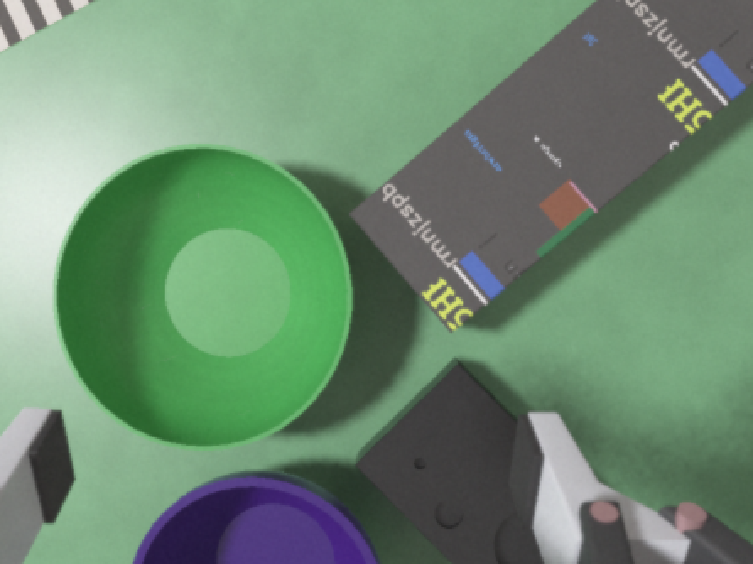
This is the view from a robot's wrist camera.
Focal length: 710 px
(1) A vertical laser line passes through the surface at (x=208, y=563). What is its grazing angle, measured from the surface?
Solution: 50°.
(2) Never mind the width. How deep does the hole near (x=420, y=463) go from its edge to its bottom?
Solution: 4 mm.
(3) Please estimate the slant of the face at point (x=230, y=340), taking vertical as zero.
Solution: 90°.
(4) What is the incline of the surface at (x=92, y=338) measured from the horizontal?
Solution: 66°.
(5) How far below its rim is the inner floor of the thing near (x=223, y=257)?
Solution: 50 mm.
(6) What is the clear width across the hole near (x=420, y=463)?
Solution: 6 mm.
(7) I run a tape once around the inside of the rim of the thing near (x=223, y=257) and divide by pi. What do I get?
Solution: 135 mm.
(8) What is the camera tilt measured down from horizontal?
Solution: 87°.
